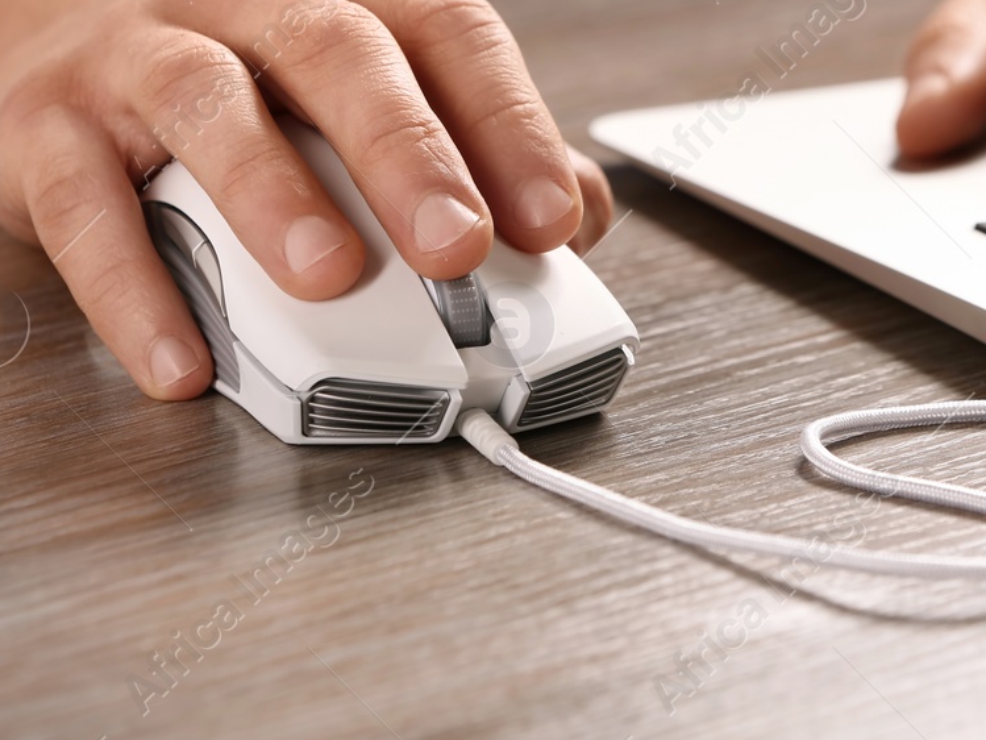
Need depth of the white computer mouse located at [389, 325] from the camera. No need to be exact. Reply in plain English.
Roughly 0.37 metres.
